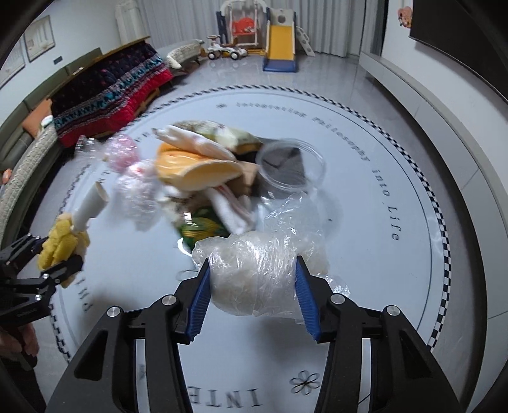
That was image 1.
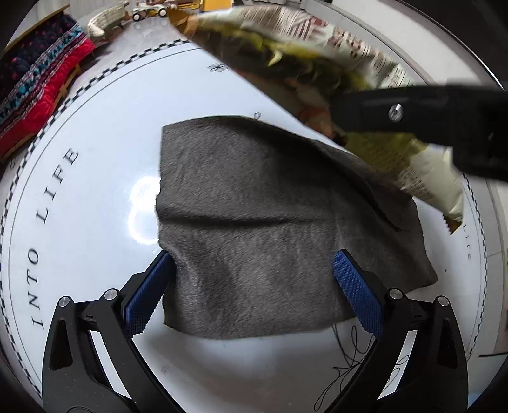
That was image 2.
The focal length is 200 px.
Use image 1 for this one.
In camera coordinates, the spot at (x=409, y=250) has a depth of 20.3 cm.
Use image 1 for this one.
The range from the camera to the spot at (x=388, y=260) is 20.1 cm.
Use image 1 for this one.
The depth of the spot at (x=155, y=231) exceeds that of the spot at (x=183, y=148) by 3.5 cm.
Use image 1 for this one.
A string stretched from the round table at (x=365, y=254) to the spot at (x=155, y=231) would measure 27.4 cm.
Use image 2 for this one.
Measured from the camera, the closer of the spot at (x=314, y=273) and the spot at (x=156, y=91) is the spot at (x=314, y=273).
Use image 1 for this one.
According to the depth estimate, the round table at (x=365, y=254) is 20.9 cm from the camera.
